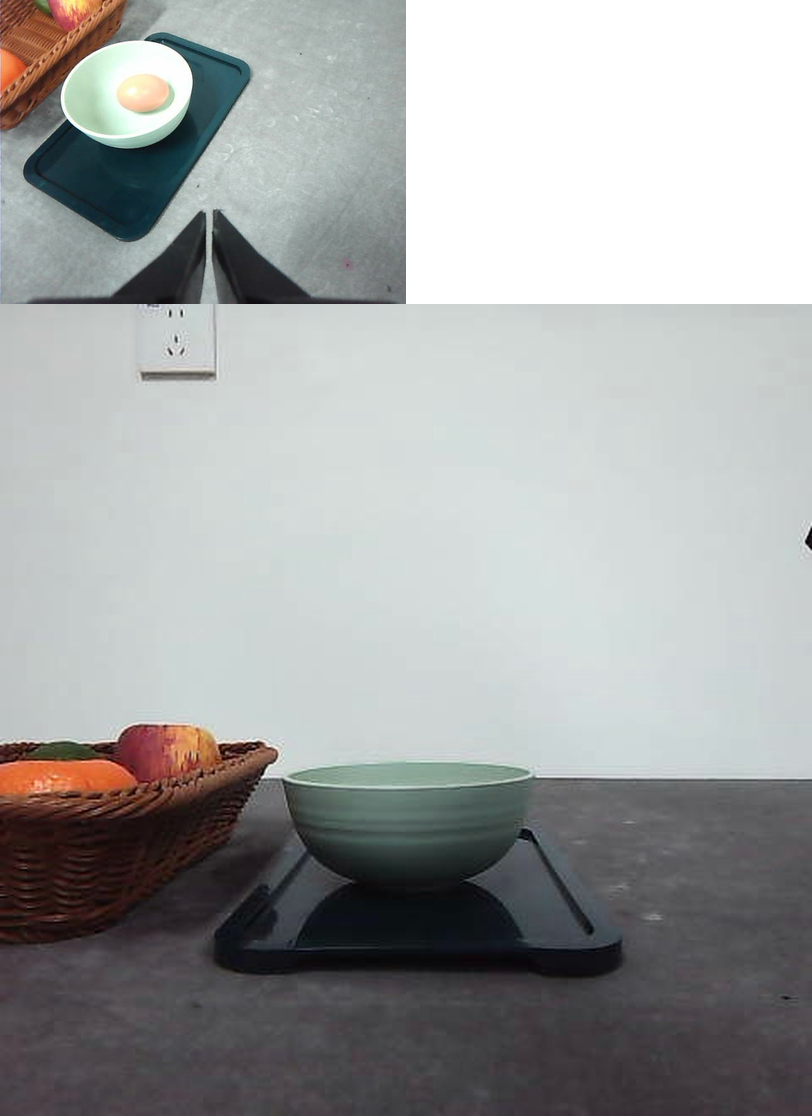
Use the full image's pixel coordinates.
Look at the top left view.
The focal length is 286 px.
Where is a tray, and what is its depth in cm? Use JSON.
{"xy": [159, 184], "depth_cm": 30.5}
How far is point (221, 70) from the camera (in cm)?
38.6
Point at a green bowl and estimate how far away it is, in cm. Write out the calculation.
Pixel: (96, 121)
Edges: (64, 82), (188, 104)
Apparent size = sqrt((188 - 64)**2 + (104 - 82)**2) = 126 px
True size ~ 13.6 cm
Distance from the camera = focal length * true size / apparent size = 286 * 13.6 / 126 = 30.9 cm
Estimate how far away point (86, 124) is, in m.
0.300
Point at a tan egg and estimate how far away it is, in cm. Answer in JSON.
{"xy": [144, 93], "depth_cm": 31.7}
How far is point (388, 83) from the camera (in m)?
0.369
